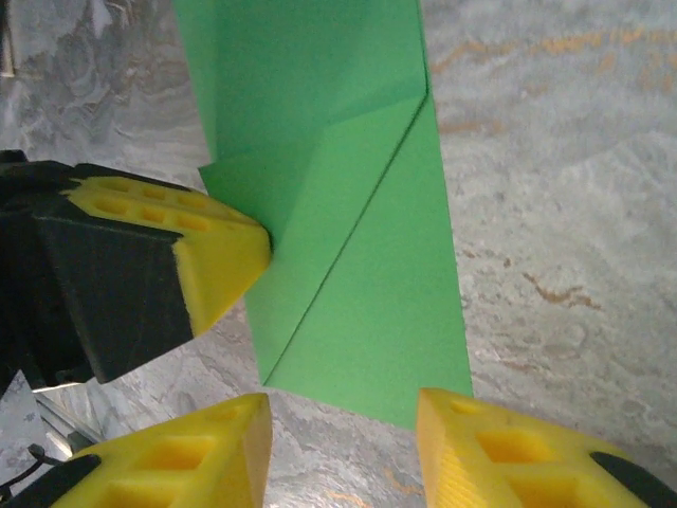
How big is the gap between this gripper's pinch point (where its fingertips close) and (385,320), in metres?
0.038

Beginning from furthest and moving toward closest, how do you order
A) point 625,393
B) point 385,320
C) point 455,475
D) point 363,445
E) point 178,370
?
point 178,370, point 363,445, point 385,320, point 625,393, point 455,475

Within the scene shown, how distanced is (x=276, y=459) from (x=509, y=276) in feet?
0.476

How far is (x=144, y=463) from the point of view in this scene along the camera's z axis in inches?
2.60

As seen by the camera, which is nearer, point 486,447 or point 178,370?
point 486,447

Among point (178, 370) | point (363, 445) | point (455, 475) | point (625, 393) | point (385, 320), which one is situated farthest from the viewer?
point (178, 370)

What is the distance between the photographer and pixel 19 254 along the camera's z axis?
11.2 cm

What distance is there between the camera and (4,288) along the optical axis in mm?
115

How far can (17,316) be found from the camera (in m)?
0.119

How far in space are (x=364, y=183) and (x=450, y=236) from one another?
0.097 feet

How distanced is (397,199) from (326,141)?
1.15 inches

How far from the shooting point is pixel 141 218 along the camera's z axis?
12.6 centimetres

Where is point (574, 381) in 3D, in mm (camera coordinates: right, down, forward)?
(53, 29, 93)

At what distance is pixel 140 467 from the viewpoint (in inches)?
2.53

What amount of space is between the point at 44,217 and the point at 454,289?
0.107 meters

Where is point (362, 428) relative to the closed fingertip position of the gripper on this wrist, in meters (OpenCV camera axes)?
(0.007, 0.026, 0.052)

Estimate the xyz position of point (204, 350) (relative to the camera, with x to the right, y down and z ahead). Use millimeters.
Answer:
(-70, 50, 212)

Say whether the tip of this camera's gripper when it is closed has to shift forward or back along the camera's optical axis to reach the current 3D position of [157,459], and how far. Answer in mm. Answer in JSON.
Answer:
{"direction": "back", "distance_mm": 23}

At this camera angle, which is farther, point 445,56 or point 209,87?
point 209,87

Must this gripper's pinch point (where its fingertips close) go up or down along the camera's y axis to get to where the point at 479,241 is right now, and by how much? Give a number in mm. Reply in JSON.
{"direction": "up", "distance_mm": 38}

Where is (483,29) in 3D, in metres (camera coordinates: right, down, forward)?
(0.031, -0.049, 0.088)

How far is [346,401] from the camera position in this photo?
14.7 centimetres

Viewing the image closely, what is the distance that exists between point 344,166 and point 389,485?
0.109 metres

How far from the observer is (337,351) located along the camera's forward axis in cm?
14.4

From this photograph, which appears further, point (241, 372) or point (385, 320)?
point (241, 372)

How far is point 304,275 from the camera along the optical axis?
14.5cm

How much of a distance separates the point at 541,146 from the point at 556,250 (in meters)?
0.022
